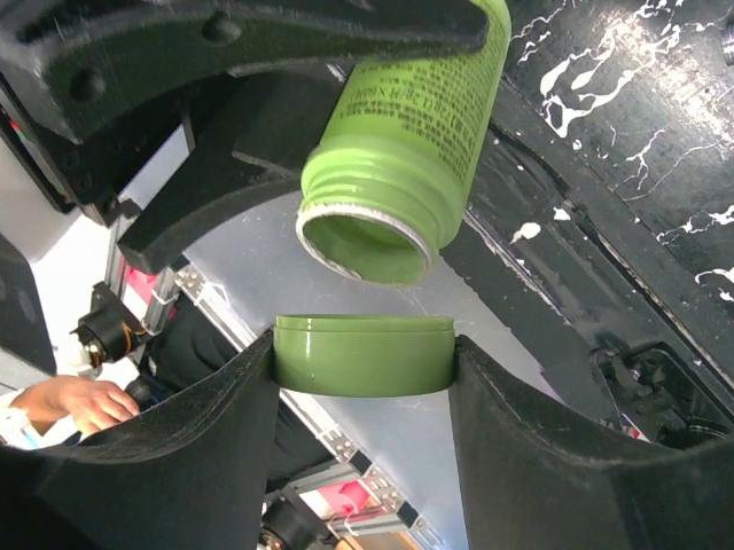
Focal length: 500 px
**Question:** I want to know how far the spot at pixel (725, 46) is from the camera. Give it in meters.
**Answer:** 0.250 m

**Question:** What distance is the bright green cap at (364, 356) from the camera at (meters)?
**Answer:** 0.115 m

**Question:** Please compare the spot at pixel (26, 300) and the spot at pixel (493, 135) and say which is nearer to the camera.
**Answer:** the spot at pixel (26, 300)

